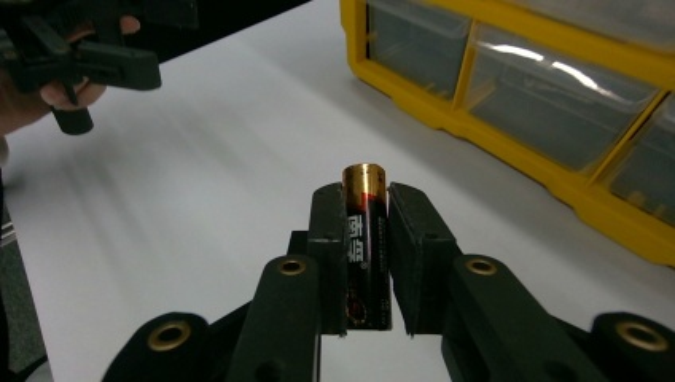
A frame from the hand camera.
Of the white tabletop near 198,177 and the AA battery near 366,245, nearest the camera position is the AA battery.
The scene depth at point 408,45 is 31.8 centimetres.
Looking at point 93,164 and point 616,144, what sits nearer the lens is point 616,144.
From the viewpoint of this photo, point 53,102 is 24.1 centimetres away.
The camera is separated from point 58,116 by 28.0 centimetres.
